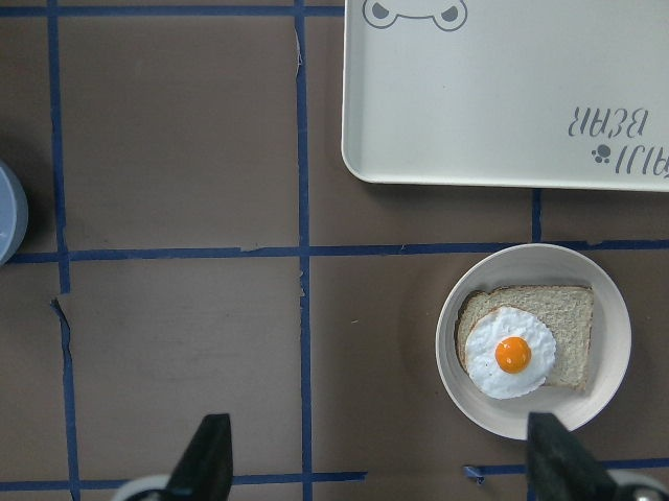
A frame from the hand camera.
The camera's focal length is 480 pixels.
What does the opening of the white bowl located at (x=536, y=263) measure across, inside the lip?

0.190 meters

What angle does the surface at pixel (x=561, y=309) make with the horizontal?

5°

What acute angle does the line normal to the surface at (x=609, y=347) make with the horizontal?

48°

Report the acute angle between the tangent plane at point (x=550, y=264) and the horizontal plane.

39°

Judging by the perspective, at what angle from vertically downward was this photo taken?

4°

